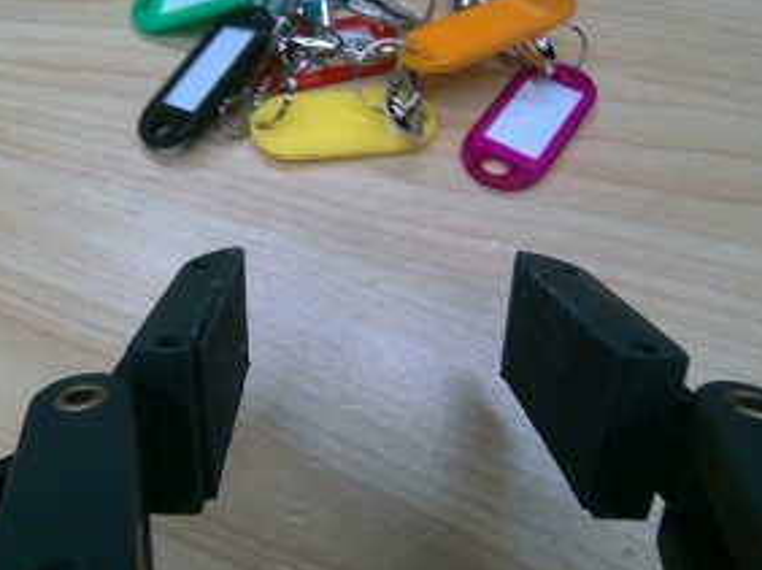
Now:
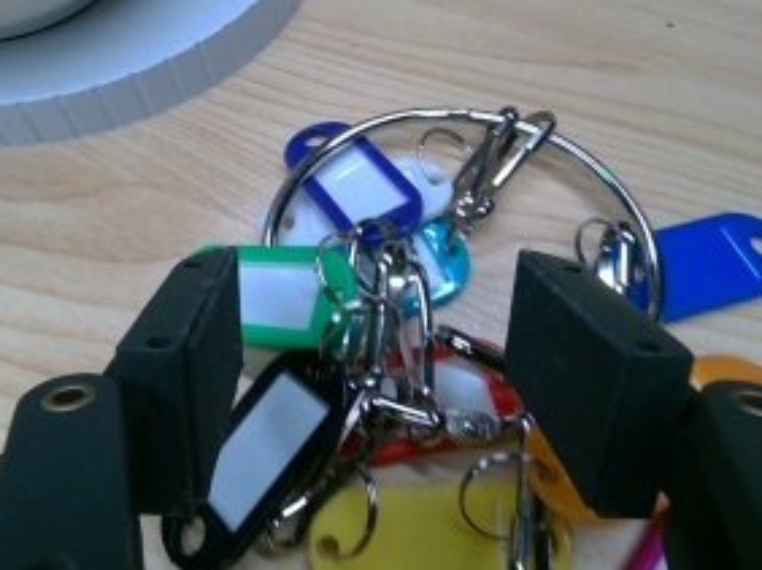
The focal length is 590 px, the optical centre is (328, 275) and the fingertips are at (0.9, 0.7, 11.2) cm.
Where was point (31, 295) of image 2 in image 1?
[20, 24]
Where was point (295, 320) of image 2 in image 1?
out of view
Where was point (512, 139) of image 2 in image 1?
out of view
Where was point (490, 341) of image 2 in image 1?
out of view
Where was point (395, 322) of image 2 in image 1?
out of view
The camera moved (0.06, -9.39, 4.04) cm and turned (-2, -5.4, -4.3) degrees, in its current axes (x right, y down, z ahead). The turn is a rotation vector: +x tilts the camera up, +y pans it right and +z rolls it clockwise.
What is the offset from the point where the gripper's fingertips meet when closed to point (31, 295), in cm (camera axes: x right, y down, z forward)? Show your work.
Same point in image 1: (20, 24)
Lens distortion: small
Corrected for the turn = (20, 24) rotated by (2, 5.4, 4.3) degrees = (103, -9)
Disparity in y = -9 − 295 = -304 px
Pixels from centre = -9 − 275 = -284 px
Depth = (focal length × move down − pixels from centre × move ahead) ÷ disparity = (590 × (-9.39) − (-284) × 4.04) ÷ (-304) = (-5540.1 − (-1147.36)) ÷ (-304) = -4392.74 ÷ (-304) = 14.4 cm
Right of the camera = (x − centre x) × depth ÷ focal length = (31 − 328) × 14.4 ÷ 590 = -7.2 cm
Down from the camera = (y − centre y) × depth ÷ focal length = (295 − 275) × 14.4 ÷ 590 = 0.5 cm
Offset = (right, down, depth) − fingertips = (-7.2, 0.5, 14.4) − (0.9, 0.7, 11.2) = (-8.1, -0.2, 3.2) cm
Between the fingers? no
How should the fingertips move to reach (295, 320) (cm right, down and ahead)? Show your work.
Same point in image 1: out of view, so can't triangulate
Depth ≈ 11.9 cm
Right of the camera = (x − centre x) × depth ÷ focal length = (295 − 328) × 11.9 ÷ 590 = -0.7 cm
Down from the camera = (y − centre y) × depth ÷ focal length = (320 − 275) × 11.9 ÷ 590 = 0.9 cm
Offset = (right, down, depth) − fingertips = (-0.7, 0.9, 11.9) − (0.9, 0.7, 11.2) = (-1.6, 0.2, 0.7) cm
Between the fingers? maybe
